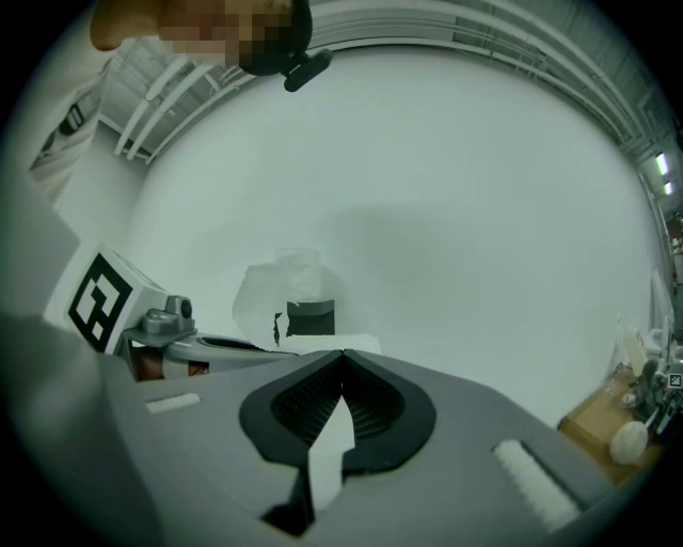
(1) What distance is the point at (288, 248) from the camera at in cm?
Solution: 37.2 centimetres
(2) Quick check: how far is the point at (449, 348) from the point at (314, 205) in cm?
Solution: 44.3 centimetres
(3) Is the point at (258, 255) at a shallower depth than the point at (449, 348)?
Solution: no
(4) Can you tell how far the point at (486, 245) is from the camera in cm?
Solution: 29.0 centimetres
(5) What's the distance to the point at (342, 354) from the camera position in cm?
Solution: 9.8 centimetres
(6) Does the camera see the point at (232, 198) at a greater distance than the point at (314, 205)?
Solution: yes
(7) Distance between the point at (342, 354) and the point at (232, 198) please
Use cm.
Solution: 59.3 centimetres
